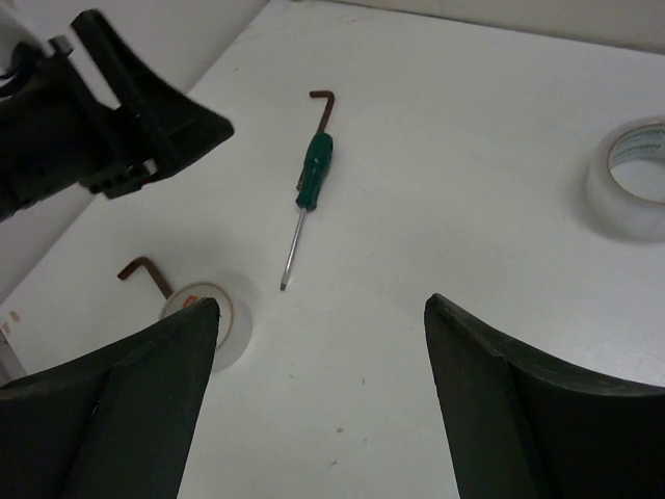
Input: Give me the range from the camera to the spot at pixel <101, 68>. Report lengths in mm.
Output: Approximately 239 millimeters.
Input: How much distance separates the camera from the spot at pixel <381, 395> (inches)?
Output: Approximately 14.3 inches.
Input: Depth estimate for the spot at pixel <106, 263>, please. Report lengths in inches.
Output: Approximately 22.0 inches.
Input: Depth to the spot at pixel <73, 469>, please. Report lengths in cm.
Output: Approximately 6.8 centimeters.
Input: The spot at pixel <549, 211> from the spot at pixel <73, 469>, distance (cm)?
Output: Approximately 40.6 centimeters.
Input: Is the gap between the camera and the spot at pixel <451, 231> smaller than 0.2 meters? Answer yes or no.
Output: No.
